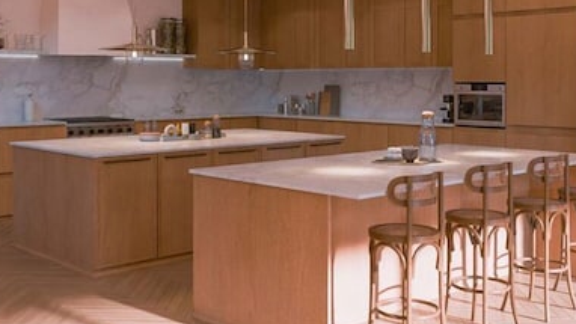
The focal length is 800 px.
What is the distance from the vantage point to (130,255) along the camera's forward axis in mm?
5596

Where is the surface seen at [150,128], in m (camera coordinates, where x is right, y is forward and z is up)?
(-1.08, 6.25, 0.26)

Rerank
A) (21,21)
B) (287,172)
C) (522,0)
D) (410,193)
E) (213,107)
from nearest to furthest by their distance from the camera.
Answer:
(410,193), (287,172), (522,0), (21,21), (213,107)

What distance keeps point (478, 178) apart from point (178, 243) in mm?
2555

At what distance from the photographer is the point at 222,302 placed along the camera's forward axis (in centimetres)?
429

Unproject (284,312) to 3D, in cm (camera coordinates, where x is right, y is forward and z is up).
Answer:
(-2, 396, -73)

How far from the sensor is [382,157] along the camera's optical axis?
5.04 metres

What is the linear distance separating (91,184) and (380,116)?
14.4ft

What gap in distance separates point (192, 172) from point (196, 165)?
1.61 meters

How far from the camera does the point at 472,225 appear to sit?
4.23m

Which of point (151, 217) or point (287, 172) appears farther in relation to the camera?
point (151, 217)

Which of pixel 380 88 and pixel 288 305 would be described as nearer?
pixel 288 305

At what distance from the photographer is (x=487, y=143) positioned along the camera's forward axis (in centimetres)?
715

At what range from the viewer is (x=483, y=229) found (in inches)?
161

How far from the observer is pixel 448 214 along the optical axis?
430 cm

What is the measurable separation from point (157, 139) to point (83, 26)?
8.32ft

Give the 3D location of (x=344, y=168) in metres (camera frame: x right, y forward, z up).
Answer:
(0.32, 4.49, -0.03)

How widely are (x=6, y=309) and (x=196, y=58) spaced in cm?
497

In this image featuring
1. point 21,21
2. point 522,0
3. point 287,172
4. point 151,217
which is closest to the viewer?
point 287,172

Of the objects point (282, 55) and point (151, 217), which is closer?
point (151, 217)

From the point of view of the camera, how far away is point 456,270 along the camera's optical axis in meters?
5.02

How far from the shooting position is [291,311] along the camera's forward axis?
12.9 feet

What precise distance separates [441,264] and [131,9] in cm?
596
